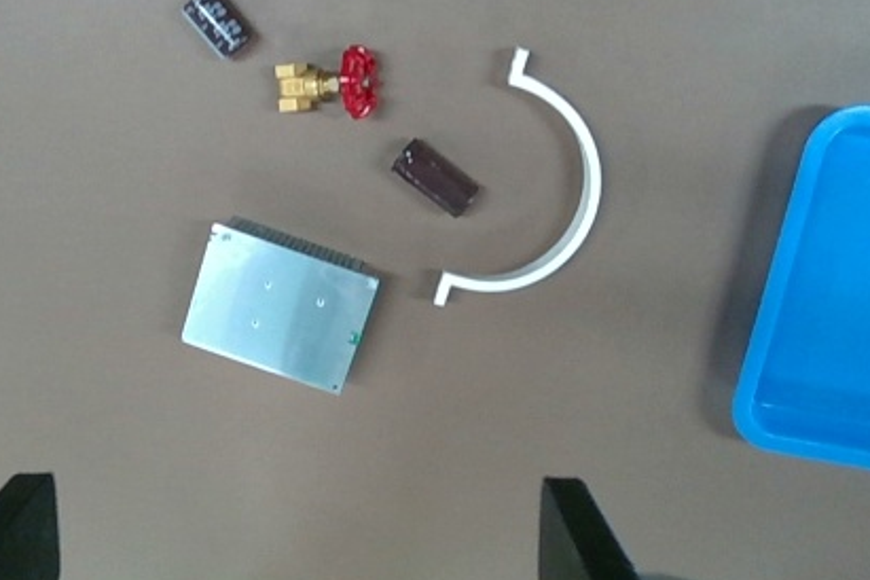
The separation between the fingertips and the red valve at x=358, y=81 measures 0.43 m.
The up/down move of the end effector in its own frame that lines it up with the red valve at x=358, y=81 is 0.12 m up.
